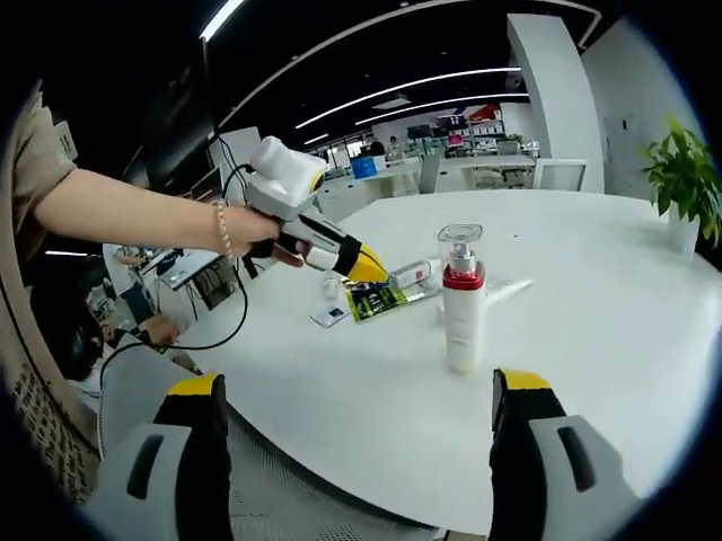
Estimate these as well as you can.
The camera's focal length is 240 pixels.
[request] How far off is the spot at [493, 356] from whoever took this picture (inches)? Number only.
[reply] 10
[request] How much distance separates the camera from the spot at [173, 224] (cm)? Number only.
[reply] 19
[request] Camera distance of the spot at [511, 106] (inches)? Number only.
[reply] 144
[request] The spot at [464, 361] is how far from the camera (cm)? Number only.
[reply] 23
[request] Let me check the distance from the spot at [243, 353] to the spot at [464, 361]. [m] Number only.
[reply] 0.36
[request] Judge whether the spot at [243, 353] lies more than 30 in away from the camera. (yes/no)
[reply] no
